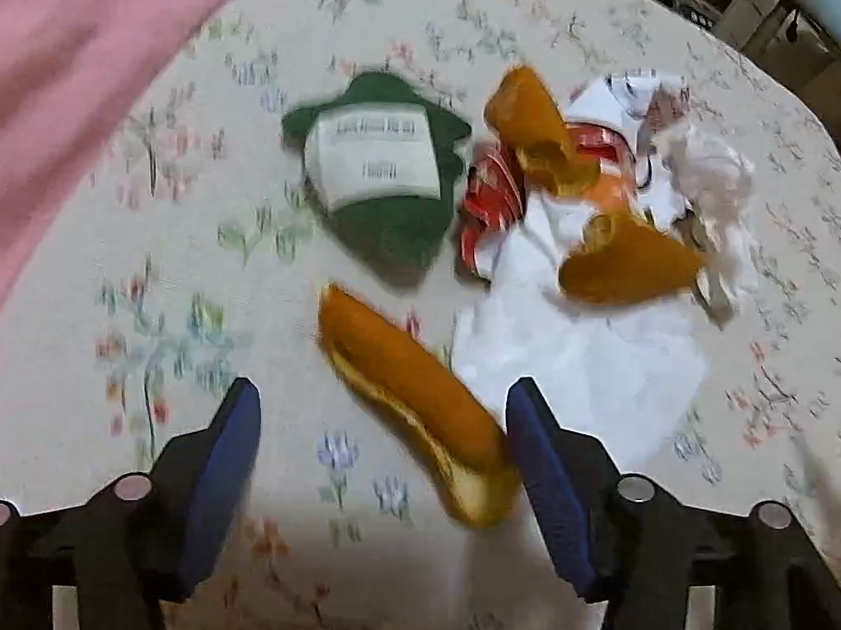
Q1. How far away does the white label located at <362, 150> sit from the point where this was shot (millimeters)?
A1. 143 mm

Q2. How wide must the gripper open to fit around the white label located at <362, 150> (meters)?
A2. 0.038 m

